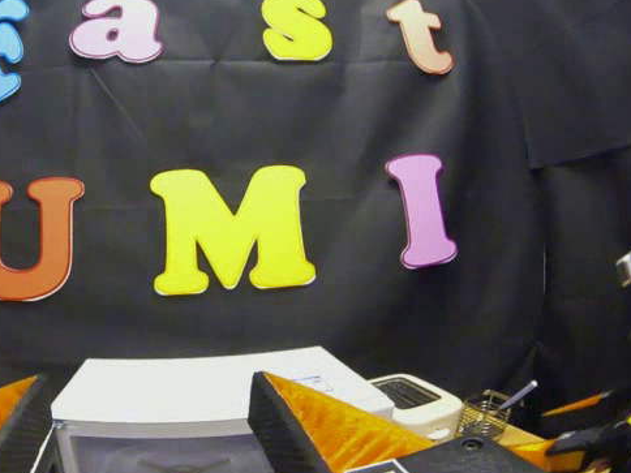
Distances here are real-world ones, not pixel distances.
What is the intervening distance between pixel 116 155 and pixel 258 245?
358mm

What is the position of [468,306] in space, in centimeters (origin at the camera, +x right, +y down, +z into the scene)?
(38.1, 19.1, 95.2)

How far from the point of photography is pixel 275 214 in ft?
2.800

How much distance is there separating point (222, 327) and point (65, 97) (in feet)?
2.122

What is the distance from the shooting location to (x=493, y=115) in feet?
3.454

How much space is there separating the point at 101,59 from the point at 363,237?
0.732 meters

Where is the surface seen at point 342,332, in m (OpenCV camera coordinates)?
(0.066, 0.227, 0.863)

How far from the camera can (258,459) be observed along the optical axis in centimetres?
48.2

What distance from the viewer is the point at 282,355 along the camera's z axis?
2.096ft

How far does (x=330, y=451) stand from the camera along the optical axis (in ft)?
0.335

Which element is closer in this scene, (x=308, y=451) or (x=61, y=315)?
(x=308, y=451)

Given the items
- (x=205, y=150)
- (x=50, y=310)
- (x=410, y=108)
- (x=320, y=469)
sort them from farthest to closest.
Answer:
(x=410, y=108), (x=205, y=150), (x=50, y=310), (x=320, y=469)

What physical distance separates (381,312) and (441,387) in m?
0.293

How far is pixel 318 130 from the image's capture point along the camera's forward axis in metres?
0.909

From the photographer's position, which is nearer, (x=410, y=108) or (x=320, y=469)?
(x=320, y=469)

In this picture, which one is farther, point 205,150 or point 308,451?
point 205,150

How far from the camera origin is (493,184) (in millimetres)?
1014

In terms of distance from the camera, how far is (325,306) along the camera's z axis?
0.857 meters

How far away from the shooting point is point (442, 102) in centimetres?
101.3

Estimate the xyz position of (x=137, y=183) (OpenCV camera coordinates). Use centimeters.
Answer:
(-35.0, -12.0, 76.4)

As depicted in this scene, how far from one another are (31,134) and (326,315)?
2.474ft

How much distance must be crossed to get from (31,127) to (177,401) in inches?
27.37

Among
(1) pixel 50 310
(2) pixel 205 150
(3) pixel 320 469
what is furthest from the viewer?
(2) pixel 205 150
